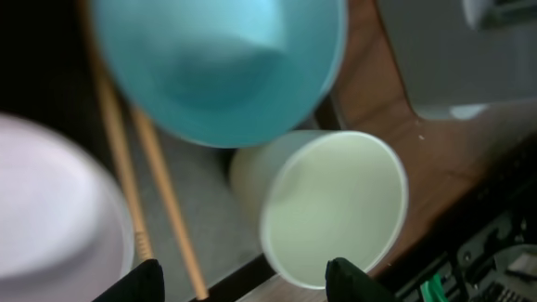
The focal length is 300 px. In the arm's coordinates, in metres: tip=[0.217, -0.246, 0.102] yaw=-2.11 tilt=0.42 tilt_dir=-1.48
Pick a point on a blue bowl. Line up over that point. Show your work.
Blue bowl: at (224, 64)
Spot straight below the gripper: (183, 185)
Offset right in the picture ≈ 0.027 m
Offset up in the picture ≈ 0.076 m
Picture right, in the arm's axes = (cos(yaw), sin(yaw)) = (cos(-2.11), sin(-2.11)) = (-0.513, -0.858)
Picture up, in the arm's axes = (-sin(yaw), cos(yaw)) = (0.858, -0.513)
Move = offset right × picture right + offset up × picture up = 0.027 × (-0.513, -0.858) + 0.076 × (0.858, -0.513) = (0.051, -0.062) m
Target = tip + move = (0.217, -0.246) + (0.051, -0.062) = (0.268, -0.308) m
Distance to move = √(0.051² + (-0.062)²) = 0.080 m
Lined up already (within 0.02 m)? 0.080 ≥ 0.02, so no
